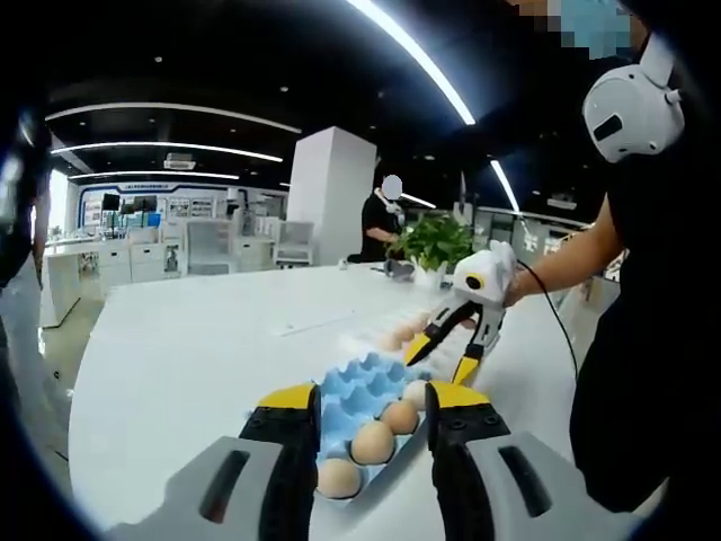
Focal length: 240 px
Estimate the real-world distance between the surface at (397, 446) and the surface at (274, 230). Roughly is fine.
Roughly 3.0 m

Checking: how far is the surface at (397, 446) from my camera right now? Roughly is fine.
Roughly 0.2 m

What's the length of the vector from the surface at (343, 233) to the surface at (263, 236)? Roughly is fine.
Roughly 1.2 m

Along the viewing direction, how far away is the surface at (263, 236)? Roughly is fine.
Roughly 3.1 m

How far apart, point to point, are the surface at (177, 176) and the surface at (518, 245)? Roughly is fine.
Roughly 9.7 m

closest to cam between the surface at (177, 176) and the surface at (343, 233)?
The surface at (343, 233)

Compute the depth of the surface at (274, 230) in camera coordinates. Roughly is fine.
Roughly 2.9 m

